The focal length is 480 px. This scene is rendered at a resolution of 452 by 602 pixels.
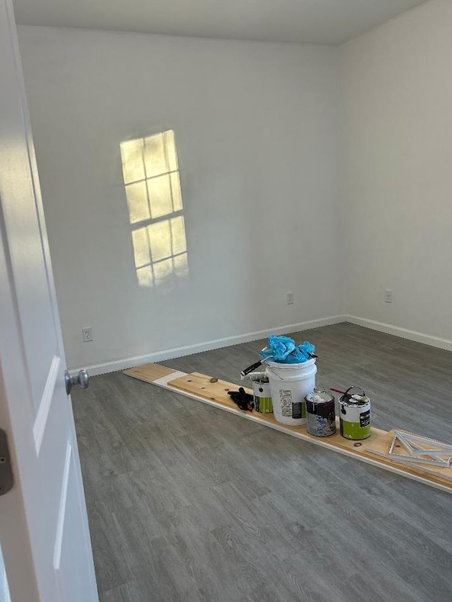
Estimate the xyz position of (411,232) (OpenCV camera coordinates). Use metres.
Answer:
(1.69, -0.62, 4.34)

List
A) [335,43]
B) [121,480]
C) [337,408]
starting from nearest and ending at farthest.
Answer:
[121,480], [337,408], [335,43]

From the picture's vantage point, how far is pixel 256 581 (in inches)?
69.6

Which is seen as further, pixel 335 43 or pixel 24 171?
pixel 335 43

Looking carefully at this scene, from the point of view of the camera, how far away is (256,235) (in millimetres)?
4736

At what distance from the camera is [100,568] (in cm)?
190

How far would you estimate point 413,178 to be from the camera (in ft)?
13.9

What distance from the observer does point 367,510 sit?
2.12 m

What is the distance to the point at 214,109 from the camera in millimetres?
4355

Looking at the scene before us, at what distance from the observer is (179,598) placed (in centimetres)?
173

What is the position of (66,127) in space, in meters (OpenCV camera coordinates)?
(-1.28, -1.39, 3.84)

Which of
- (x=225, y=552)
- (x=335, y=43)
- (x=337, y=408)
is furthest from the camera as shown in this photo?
(x=335, y=43)

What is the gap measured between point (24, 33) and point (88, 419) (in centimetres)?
291

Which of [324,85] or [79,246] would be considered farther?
[324,85]

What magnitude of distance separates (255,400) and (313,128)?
302 cm

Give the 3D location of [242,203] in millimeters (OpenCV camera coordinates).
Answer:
(159, -943, 4622)

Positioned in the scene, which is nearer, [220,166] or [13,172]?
[13,172]

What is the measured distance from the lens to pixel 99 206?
405cm

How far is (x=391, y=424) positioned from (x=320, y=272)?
2.47 meters

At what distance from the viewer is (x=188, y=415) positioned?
3235 millimetres

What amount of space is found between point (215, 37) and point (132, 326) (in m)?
2.68

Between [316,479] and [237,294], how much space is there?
8.37ft

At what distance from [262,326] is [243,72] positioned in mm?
2453
